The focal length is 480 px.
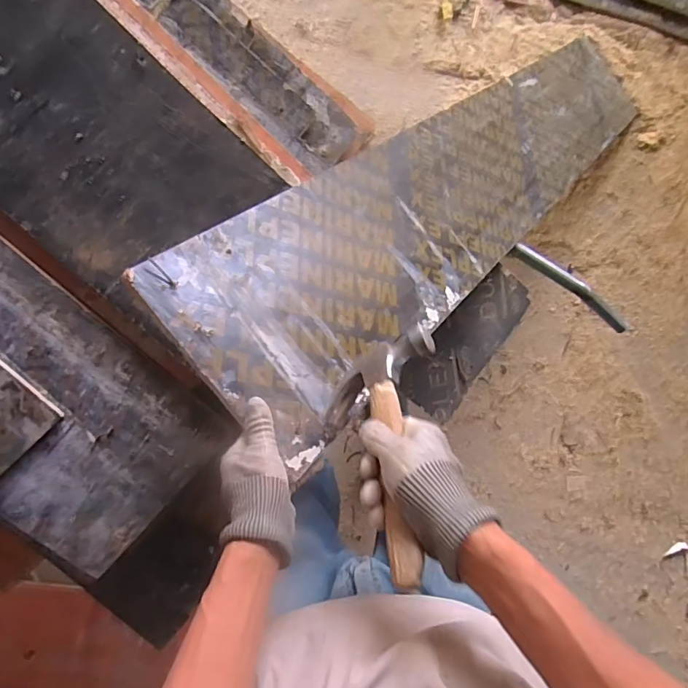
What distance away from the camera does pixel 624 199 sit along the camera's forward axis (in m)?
1.362

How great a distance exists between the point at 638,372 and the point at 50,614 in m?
1.738

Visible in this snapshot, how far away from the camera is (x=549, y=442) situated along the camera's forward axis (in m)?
1.406

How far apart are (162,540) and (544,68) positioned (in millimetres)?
1301

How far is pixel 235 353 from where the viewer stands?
50.1 cm

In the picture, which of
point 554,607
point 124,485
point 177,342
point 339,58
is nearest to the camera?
point 554,607

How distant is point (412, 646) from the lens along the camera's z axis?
1.195 feet

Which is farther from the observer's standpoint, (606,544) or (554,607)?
(606,544)

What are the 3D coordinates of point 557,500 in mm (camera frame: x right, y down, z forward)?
(634, 465, 1416)

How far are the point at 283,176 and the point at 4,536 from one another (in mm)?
716

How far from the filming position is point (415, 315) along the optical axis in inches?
26.17

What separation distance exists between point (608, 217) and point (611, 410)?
564 millimetres

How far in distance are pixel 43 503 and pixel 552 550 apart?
1.308 m

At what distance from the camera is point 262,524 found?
1.321ft

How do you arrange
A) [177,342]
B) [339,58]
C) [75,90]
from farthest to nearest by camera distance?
[339,58] > [75,90] > [177,342]

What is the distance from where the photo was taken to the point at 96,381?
2.173 feet

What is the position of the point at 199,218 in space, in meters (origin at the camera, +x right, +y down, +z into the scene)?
(-0.197, -0.171, 0.647)

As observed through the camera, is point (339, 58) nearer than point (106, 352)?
No

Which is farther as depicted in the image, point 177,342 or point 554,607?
point 177,342

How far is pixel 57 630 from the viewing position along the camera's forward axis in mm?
1211

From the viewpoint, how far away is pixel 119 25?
0.593m

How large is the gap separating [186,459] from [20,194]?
416mm

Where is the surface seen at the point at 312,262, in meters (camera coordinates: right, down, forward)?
(-0.040, -0.103, 0.600)
